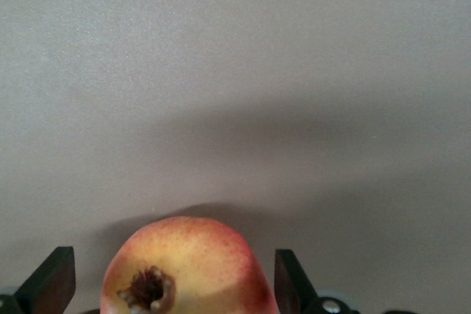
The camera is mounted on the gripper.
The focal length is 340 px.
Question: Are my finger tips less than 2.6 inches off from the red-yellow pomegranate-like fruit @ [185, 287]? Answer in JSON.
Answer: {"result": true}

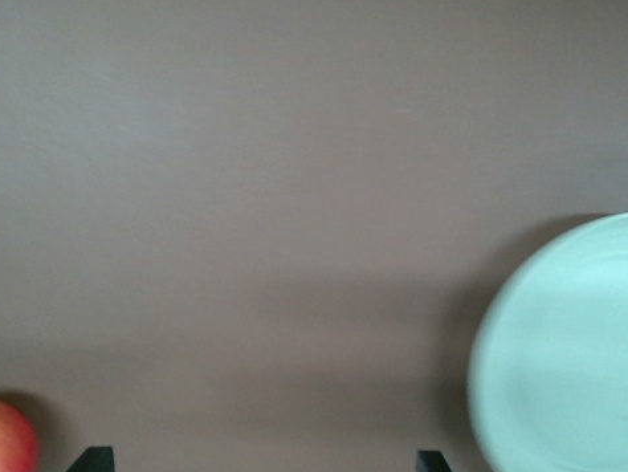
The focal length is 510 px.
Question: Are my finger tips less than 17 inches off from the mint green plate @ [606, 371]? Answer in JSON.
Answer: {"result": true}

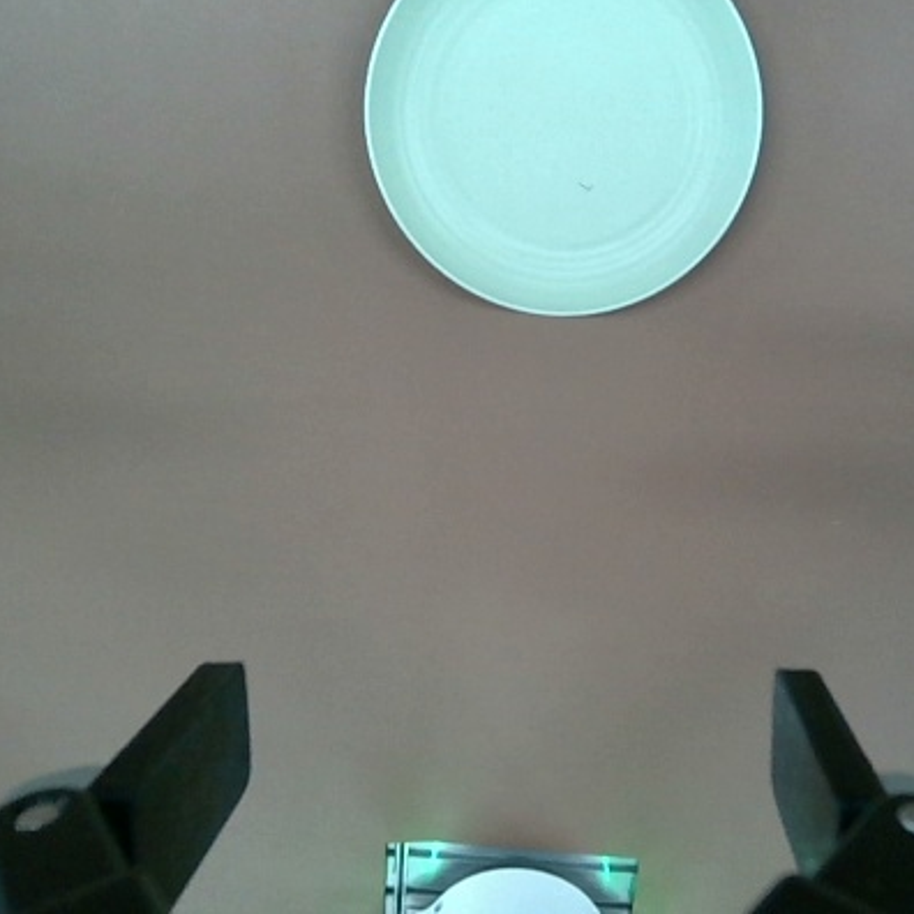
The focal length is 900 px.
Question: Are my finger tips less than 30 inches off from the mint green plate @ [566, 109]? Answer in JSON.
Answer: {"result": true}

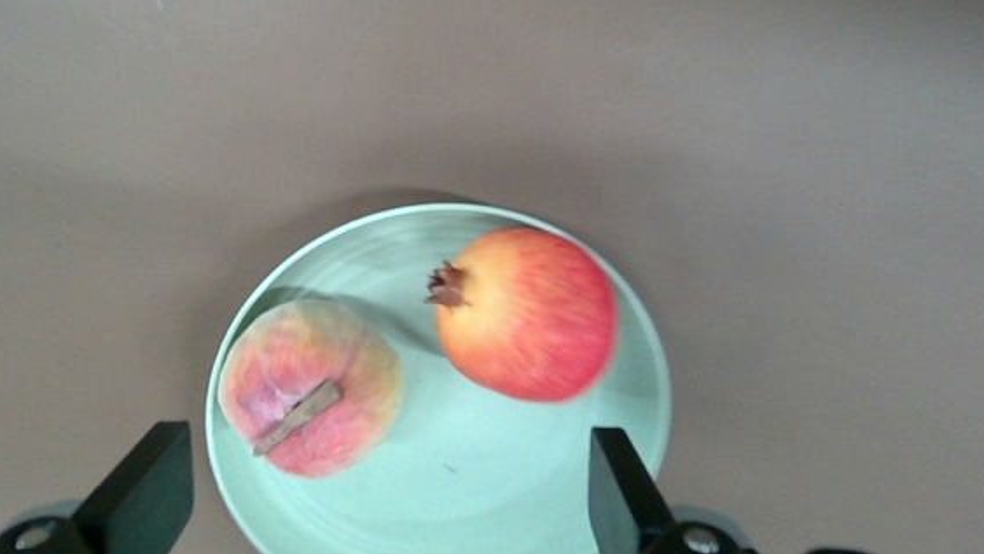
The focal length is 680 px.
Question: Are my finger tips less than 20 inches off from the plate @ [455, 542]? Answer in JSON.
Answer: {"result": true}

